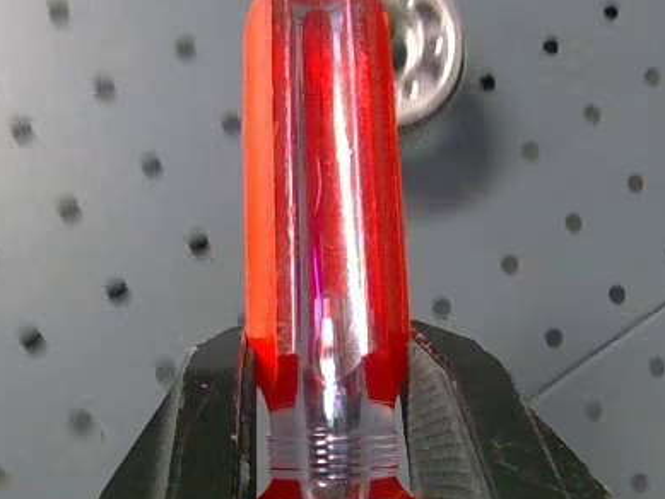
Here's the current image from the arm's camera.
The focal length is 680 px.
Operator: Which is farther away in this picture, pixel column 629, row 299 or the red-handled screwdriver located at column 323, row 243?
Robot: pixel column 629, row 299
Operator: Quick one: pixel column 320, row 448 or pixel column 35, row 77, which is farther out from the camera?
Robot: pixel column 35, row 77
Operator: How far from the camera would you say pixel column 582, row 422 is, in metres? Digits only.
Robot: 0.224
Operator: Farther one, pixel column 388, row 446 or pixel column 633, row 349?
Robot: pixel column 633, row 349
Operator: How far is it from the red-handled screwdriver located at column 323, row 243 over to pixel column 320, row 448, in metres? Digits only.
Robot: 0.029
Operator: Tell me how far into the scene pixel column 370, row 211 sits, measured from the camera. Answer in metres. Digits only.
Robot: 0.102
